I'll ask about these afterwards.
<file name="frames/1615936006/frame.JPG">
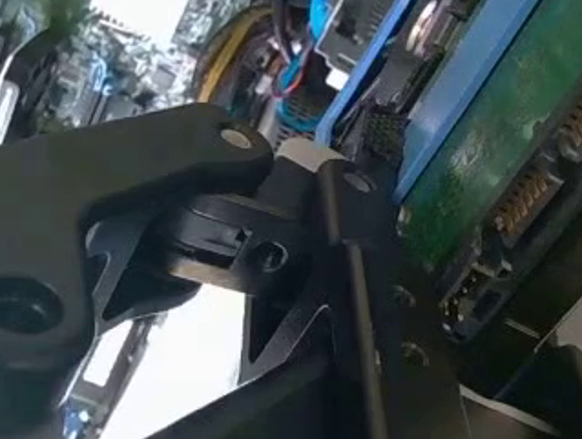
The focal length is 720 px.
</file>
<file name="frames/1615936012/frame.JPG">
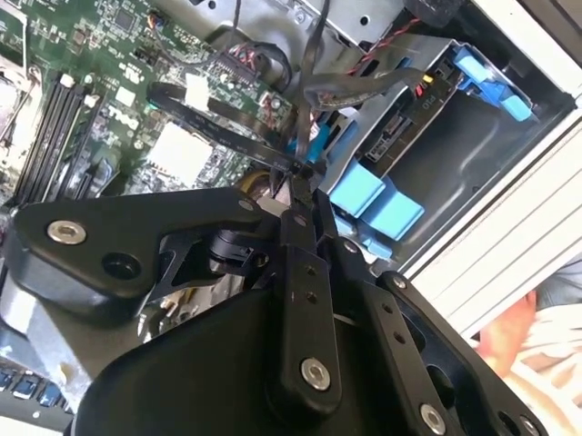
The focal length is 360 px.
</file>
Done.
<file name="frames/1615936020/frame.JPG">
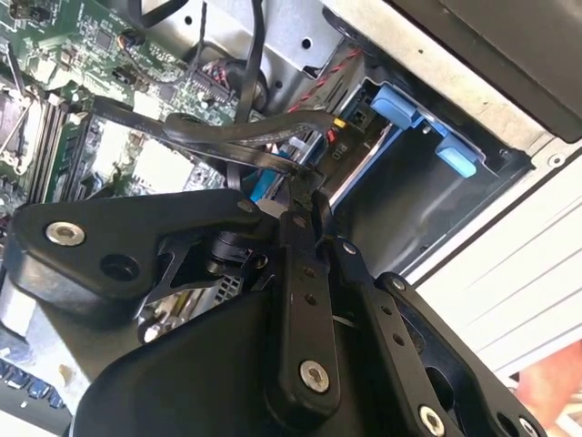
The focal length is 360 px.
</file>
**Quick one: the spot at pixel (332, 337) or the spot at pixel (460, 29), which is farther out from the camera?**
The spot at pixel (460, 29)

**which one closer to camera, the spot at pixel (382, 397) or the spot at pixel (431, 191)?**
The spot at pixel (382, 397)

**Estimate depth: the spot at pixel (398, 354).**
7.7 centimeters

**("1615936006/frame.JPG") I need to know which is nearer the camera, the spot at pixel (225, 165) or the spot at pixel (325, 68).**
The spot at pixel (225, 165)

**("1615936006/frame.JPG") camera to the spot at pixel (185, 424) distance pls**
7.2 centimeters

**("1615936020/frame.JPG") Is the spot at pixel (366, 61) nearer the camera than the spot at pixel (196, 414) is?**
No

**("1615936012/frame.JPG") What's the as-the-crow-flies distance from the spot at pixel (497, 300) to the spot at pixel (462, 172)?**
32.2 centimeters

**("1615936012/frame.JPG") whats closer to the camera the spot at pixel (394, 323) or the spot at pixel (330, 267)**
The spot at pixel (394, 323)

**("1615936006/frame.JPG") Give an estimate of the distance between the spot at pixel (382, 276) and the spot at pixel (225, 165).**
2.8 centimeters

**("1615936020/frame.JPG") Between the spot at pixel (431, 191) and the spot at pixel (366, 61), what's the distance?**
7.9 centimeters

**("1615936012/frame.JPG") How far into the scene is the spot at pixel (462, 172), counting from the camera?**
22.3 centimeters

